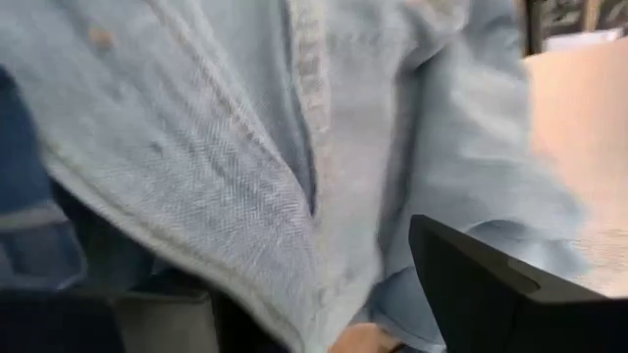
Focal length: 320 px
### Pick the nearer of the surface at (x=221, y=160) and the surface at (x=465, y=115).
the surface at (x=221, y=160)

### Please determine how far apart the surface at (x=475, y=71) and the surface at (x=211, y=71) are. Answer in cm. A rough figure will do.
roughly 18cm

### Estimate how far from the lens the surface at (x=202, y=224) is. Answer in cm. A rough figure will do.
roughly 8cm

